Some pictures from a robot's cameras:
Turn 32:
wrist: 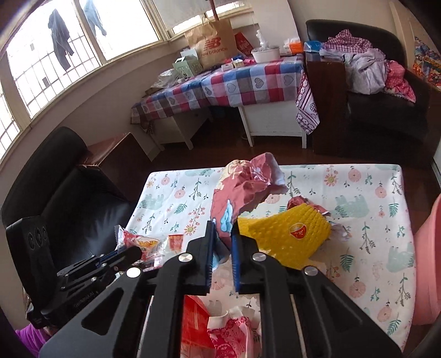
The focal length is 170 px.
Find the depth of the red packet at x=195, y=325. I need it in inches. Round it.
around 5 in
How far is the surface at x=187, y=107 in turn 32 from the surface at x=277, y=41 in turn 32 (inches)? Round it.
around 33 in
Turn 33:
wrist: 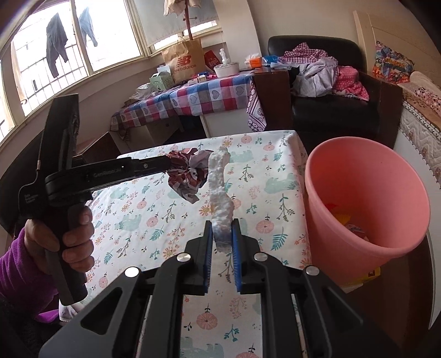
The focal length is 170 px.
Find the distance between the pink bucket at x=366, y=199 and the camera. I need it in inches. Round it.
around 10 in
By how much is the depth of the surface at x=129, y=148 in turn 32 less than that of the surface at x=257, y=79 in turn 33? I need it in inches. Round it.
8 in
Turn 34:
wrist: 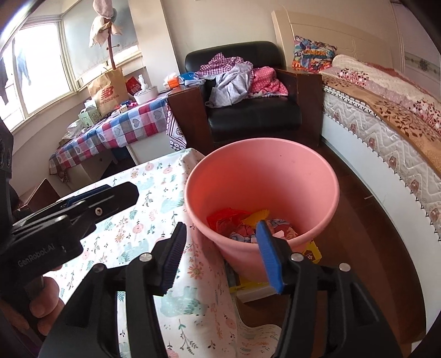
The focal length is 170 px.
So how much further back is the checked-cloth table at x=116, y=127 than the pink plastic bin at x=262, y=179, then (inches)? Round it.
around 21 in
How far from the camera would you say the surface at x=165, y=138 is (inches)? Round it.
around 40 in
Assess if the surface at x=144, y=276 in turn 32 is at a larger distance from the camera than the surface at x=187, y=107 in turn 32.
no
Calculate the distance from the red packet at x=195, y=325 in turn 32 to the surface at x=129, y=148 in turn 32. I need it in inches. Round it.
around 23 in
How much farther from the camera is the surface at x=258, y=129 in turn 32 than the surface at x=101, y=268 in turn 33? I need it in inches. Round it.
32 in
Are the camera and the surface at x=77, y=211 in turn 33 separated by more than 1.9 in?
yes
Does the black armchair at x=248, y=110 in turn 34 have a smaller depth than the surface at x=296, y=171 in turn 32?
no
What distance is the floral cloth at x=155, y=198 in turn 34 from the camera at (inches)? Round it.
around 12 in
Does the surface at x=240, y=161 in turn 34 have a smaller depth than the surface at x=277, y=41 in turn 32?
yes
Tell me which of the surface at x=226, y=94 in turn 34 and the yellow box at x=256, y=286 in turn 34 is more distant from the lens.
the surface at x=226, y=94 in turn 34
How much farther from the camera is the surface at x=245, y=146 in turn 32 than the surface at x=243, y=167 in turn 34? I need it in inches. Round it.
33 in
